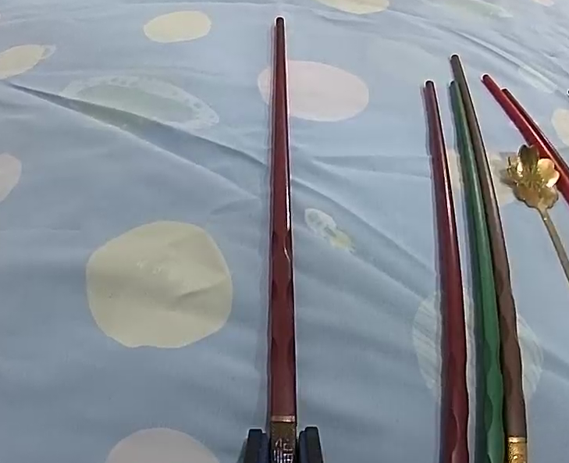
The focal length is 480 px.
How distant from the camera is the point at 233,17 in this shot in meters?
0.243

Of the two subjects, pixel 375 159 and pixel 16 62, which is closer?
pixel 375 159

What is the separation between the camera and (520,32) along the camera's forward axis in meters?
0.281

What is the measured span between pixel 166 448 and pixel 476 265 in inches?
4.64

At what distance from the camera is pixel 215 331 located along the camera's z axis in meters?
0.136

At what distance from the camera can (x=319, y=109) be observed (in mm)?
199

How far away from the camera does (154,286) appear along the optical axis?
0.469 ft

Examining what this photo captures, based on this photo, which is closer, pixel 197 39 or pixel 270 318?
pixel 270 318

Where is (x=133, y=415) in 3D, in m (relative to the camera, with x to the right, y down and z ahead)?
(-0.041, 0.049, 0.119)

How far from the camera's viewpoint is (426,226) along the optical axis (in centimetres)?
16.6

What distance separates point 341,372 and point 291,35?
0.176 m

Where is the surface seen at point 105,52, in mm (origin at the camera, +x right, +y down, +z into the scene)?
(-87, -92, 218)

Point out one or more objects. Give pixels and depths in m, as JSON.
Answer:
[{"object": "blue tablecloth", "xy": [64, 186], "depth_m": 0.164}, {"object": "dark red chopstick", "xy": [279, 219], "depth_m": 0.160}]

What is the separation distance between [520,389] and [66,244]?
154 mm

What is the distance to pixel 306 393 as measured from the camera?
0.417ft

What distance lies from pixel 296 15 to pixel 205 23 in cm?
5.0

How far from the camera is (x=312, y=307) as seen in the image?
0.143m

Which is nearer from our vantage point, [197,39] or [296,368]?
[296,368]
